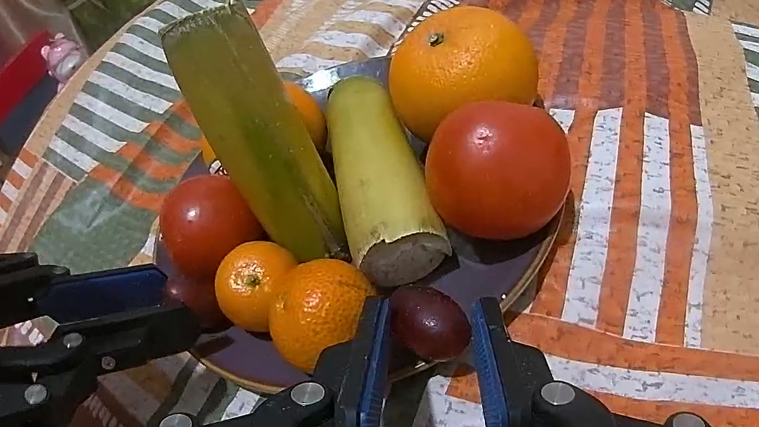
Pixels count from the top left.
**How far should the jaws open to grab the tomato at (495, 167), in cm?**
about 4.9 centimetres

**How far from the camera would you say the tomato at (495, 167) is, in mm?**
about 133 millimetres

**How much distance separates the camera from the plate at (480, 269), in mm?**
about 154 millimetres

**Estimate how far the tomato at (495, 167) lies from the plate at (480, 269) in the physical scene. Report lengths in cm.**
about 4.0 centimetres

